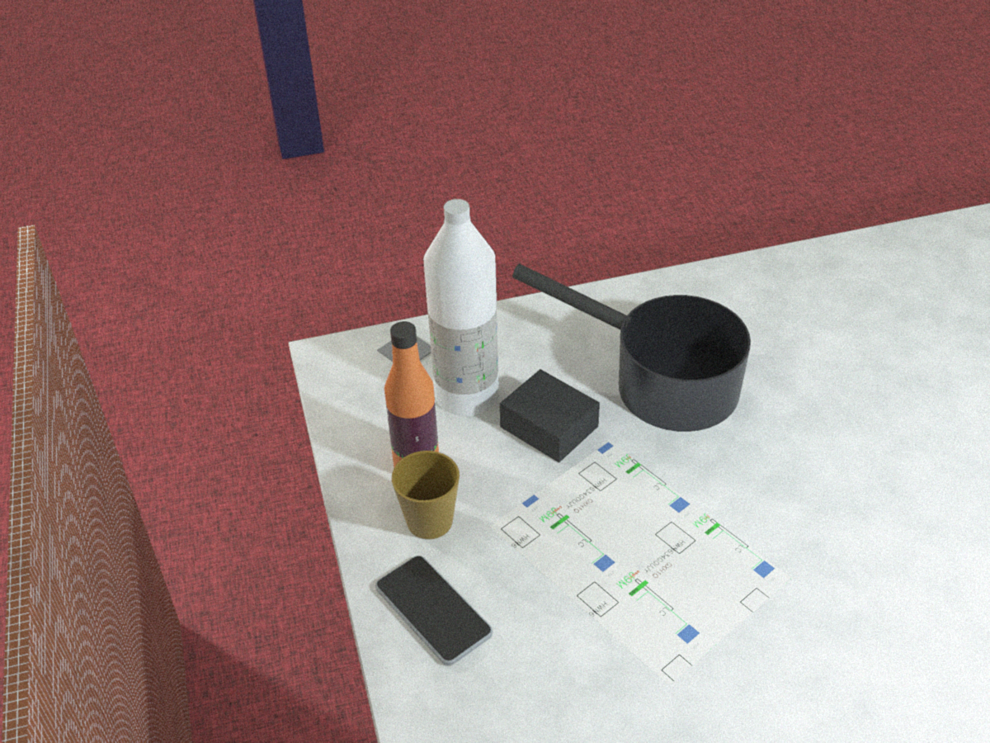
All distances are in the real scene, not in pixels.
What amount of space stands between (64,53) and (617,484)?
2788mm

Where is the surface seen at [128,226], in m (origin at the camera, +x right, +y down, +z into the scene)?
(-0.917, -0.362, 2.907)

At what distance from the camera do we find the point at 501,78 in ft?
11.13

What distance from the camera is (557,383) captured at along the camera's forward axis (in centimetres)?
153.5

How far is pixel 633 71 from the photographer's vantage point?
3403mm

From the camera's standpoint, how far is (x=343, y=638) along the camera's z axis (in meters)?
2.02

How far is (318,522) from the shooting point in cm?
221.2

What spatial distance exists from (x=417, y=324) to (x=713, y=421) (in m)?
0.45

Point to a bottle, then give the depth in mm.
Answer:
(409, 397), 1381 mm

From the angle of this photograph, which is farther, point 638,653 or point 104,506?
point 104,506

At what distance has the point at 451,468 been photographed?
1394mm

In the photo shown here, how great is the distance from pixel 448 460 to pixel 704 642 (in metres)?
0.36

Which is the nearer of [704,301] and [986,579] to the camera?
[986,579]

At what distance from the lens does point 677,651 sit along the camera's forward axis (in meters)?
1.29

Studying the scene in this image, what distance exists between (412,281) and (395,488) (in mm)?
1409

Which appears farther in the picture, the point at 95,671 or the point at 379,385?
the point at 379,385

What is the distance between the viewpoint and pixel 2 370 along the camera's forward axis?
2537 millimetres

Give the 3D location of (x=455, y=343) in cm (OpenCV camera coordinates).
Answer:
(-5.0, -3.6, 147.0)
